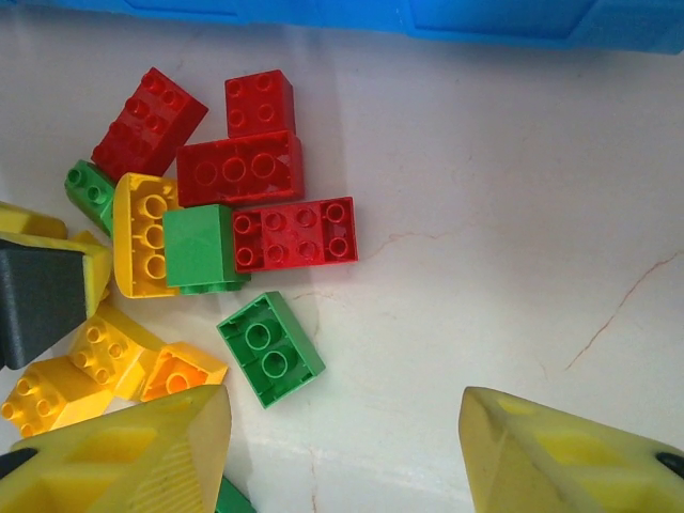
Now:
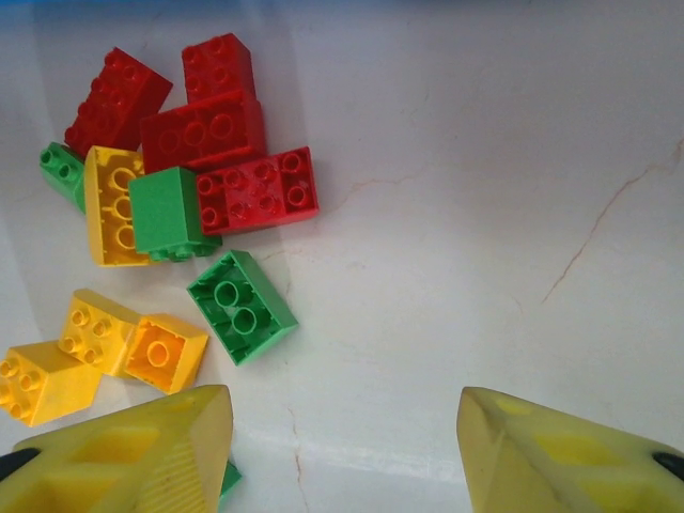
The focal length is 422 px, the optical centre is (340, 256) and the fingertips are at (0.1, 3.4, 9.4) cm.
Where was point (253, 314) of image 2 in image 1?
[285, 358]
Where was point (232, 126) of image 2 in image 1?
[274, 167]
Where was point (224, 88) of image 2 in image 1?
[269, 127]
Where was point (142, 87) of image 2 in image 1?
[179, 112]
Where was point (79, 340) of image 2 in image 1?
[92, 356]
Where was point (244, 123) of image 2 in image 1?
[287, 165]
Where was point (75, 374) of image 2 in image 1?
[92, 401]
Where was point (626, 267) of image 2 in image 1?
[648, 344]
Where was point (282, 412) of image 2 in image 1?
[302, 451]
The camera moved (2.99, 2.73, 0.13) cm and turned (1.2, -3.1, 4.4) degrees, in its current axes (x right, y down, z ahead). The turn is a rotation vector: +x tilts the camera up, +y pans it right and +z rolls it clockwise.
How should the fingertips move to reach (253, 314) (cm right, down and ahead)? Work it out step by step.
Same point in image 1: (285, 358)
Lens distortion: small
With the camera's turn undone = (285, 358) rotated by (-1.2, 3.1, -4.4) degrees = (316, 370)
Shift in x = 316 − 253 = 63 px
Pixels from centre = 316 − 340 = -24 px
Depth = (focal length × move right − pixels from centre × move ahead) ÷ shift = (422 × 2.99 − (-24) × 0.13) ÷ 63 = (1261.78 − (-3.12)) ÷ 63 = 1264.9 ÷ 63 = 20.1 cm
Right of the camera = (x − centre x) × depth ÷ focal length = (253 − 340) × 20.1 ÷ 422 = -4.1 cm
Down from the camera = (y − centre y) × depth ÷ focal length = (314 − 256) × 20.1 ÷ 422 = 2.8 cm
Offset = (right, down, depth) − fingertips = (-4.1, 2.8, 20.1) − (0.1, 3.4, 9.4) = (-4.2, -0.6, 10.7) cm
Between the fingers? no
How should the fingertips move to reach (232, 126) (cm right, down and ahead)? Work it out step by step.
Same point in image 1: (274, 167)
Lens distortion: small
With the camera's turn undone = (274, 167) rotated by (-1.2, 3.1, -4.4) degrees = (291, 181)
Shift in x = 291 − 232 = 59 px
Pixels from centre = 291 − 340 = -49 px
Depth = (focal length × move right − pixels from centre × move ahead) ÷ shift = (422 × 2.99 − (-49) × 0.13) ÷ 59 = (1261.78 − (-6.37)) ÷ 59 = 1268.15 ÷ 59 = 21.5 cm
Right of the camera = (x − centre x) × depth ÷ focal length = (232 − 340) × 21.5 ÷ 422 = -5.5 cm
Down from the camera = (y − centre y) × depth ÷ focal length = (126 − 256) × 21.5 ÷ 422 = -6.6 cm
Offset = (right, down, depth) − fingertips = (-5.5, -6.6, 21.5) − (0.1, 3.4, 9.4) = (-5.6, -10.0, 12.1) cm
Between the fingers? no
